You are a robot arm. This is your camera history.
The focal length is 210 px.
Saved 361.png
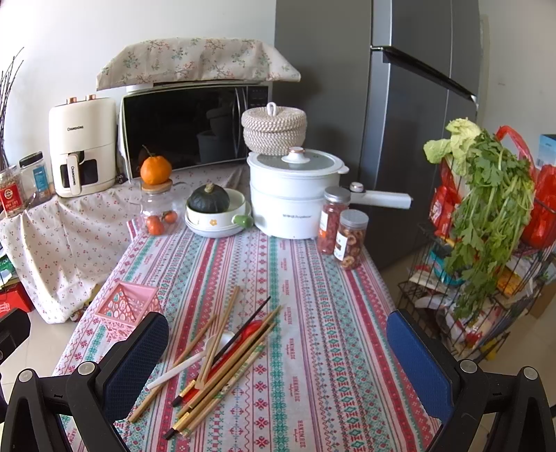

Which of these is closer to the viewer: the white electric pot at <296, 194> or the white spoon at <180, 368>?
The white spoon

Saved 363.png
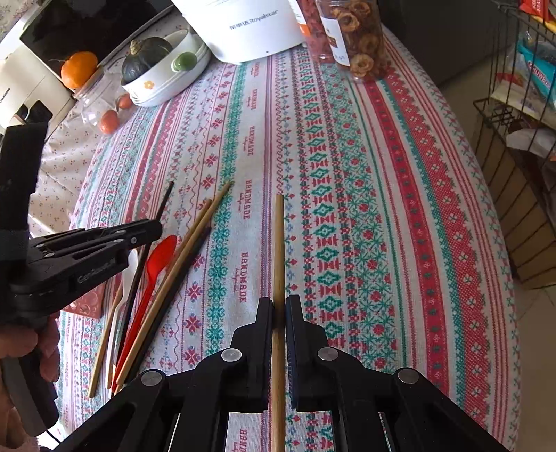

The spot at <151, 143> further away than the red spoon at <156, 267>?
Yep

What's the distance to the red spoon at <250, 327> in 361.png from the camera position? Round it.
Approximately 40 centimetres

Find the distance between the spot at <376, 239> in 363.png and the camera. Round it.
Approximately 17 centimetres

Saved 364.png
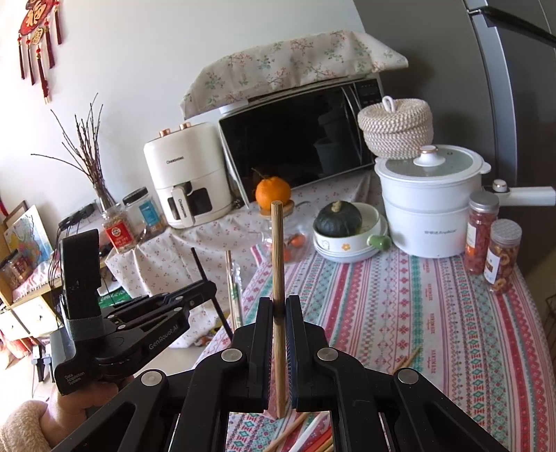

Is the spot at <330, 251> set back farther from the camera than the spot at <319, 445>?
Yep

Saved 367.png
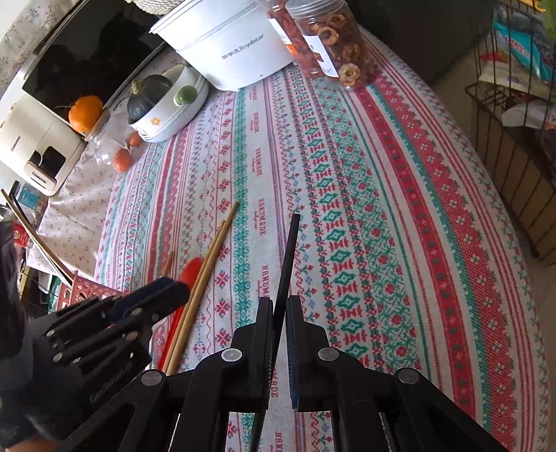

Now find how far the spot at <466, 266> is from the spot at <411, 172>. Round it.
Approximately 9 centimetres

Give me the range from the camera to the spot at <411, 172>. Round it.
Approximately 19 centimetres

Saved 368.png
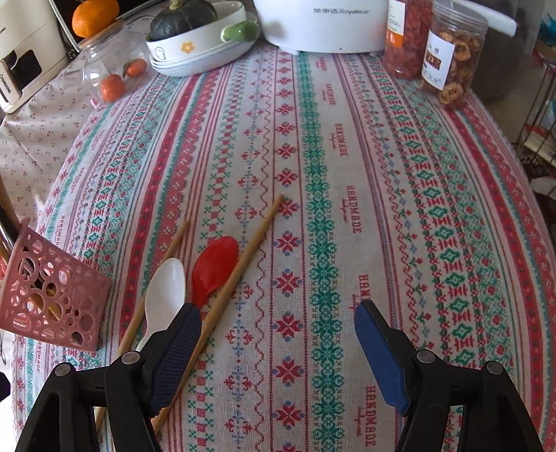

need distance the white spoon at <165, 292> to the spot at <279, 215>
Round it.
Approximately 10 centimetres

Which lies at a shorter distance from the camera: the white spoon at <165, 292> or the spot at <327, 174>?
The white spoon at <165, 292>

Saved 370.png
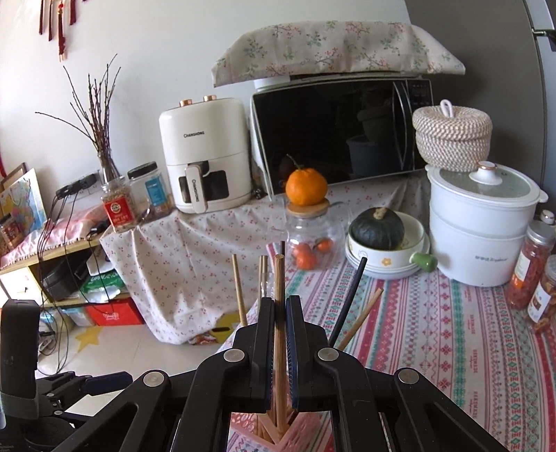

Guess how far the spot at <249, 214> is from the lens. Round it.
Approximately 68 centimetres

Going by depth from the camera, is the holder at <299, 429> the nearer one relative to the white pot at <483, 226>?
Yep

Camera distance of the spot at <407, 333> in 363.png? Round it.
Approximately 14 centimetres

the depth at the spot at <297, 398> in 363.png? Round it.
Approximately 7 centimetres

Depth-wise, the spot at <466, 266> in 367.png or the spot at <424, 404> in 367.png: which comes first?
The spot at <424, 404> in 367.png

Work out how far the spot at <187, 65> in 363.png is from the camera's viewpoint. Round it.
Approximately 29 centimetres

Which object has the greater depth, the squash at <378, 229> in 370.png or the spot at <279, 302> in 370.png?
The squash at <378, 229> in 370.png

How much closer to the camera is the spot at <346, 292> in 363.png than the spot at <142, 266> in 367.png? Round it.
16 centimetres

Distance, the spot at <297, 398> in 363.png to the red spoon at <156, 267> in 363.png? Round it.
Approximately 21 centimetres

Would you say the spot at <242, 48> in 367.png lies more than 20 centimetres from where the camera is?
Yep

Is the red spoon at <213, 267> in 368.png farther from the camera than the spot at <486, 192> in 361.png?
Nope

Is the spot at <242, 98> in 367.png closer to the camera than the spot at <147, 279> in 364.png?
Yep

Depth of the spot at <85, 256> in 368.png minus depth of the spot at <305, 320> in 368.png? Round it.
Approximately 5 centimetres

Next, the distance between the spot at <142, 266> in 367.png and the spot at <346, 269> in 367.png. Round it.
Approximately 28 centimetres

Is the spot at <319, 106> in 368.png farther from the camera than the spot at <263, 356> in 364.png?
Yep

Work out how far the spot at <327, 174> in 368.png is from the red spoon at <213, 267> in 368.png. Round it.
Approximately 11 centimetres

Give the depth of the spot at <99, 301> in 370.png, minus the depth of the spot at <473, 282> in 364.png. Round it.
34 centimetres

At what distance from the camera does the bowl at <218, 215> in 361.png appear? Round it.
Approximately 59 centimetres

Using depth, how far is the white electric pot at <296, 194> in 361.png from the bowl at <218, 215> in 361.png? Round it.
Approximately 19 centimetres

